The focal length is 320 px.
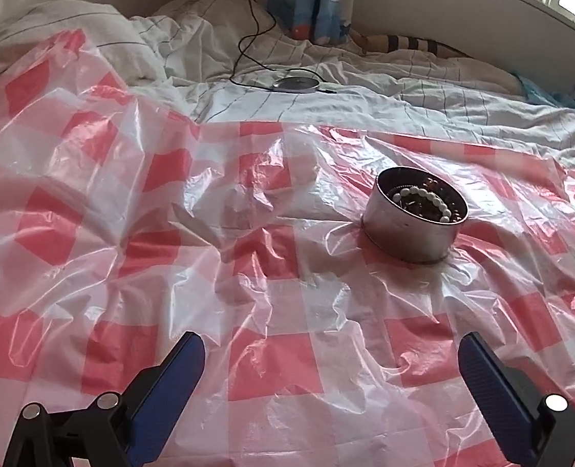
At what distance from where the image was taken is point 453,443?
143 mm

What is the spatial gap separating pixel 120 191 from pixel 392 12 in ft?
3.490

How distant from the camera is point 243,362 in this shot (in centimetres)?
18.8

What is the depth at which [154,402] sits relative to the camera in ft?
0.245

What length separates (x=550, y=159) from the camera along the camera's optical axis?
0.412 metres

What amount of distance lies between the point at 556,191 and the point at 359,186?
366 mm

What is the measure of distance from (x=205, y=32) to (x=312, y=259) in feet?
2.190

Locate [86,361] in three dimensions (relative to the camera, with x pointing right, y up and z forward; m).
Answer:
(-0.139, -0.082, 0.169)

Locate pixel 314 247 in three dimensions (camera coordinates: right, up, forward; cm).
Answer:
(2.3, -1.2, 27.2)

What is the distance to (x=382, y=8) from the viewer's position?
85.9 cm

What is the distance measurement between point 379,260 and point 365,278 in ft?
0.097

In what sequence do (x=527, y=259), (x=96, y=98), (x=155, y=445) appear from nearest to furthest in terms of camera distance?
1. (x=155, y=445)
2. (x=527, y=259)
3. (x=96, y=98)

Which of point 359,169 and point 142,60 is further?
point 142,60

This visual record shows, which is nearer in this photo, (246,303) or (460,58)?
(246,303)

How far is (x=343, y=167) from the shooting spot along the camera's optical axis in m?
0.374

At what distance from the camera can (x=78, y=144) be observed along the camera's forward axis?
246mm

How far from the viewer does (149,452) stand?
6.5 cm

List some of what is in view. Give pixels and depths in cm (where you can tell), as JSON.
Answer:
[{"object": "white beaded bracelet", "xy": [427, 199]}, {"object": "crinkled red-and-white checked plastic sheet", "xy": [281, 375], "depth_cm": 18.2}]
